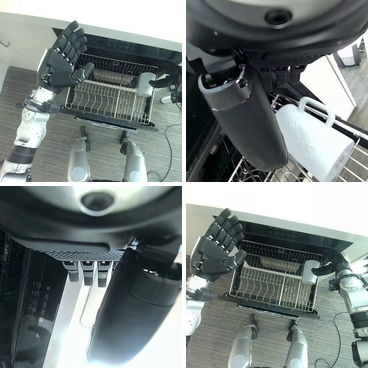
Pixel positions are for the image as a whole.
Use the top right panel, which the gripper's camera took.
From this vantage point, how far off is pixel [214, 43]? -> 4.7 centimetres.
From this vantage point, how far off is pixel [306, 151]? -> 17.1 centimetres.
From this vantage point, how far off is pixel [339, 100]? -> 45.3 centimetres.
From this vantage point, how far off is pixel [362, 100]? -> 60.7 centimetres.
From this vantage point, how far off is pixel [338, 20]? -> 4.4 centimetres.
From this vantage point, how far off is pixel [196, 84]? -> 13.8 centimetres.
